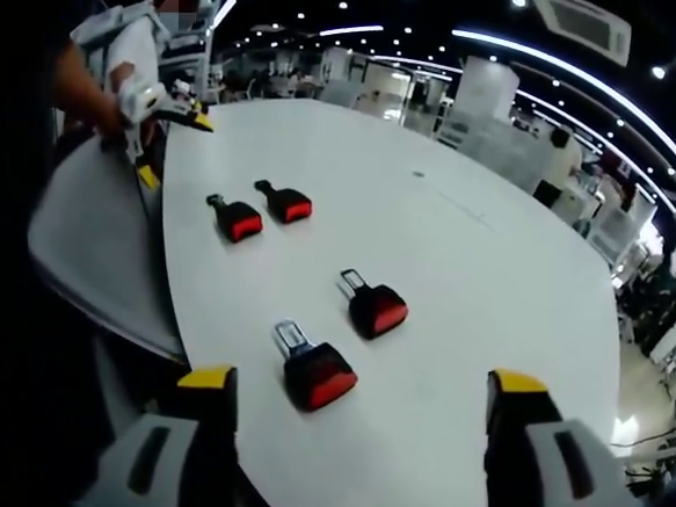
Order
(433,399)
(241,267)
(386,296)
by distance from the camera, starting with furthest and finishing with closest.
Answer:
(241,267) > (386,296) > (433,399)

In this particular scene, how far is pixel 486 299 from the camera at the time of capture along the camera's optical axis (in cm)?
30.0

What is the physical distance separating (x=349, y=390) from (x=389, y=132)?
3.630ft

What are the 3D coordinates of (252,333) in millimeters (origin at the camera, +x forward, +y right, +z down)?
(223, -86, 78)

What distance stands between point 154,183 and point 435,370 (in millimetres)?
475

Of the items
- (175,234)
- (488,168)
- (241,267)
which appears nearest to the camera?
(241,267)

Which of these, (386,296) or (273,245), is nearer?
(386,296)

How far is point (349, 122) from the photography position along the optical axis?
1.080m

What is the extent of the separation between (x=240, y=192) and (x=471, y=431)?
49.7 cm

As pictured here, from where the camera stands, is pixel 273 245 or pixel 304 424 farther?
pixel 273 245

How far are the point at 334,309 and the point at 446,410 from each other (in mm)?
160

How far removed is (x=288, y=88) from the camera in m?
4.241

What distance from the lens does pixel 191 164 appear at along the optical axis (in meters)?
0.522

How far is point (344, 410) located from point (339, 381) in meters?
0.032

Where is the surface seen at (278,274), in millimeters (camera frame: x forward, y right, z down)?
(288, -71, 25)

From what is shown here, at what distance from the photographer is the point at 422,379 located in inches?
8.14

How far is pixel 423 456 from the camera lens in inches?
5.79

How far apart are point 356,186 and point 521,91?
621.3cm

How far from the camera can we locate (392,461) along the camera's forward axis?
145 millimetres

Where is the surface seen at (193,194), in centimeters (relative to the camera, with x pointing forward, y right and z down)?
(40.7, -28.2, -11.7)

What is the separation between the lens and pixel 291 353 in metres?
0.212

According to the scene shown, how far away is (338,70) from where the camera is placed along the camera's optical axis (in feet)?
14.415

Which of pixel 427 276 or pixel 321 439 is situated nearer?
pixel 321 439
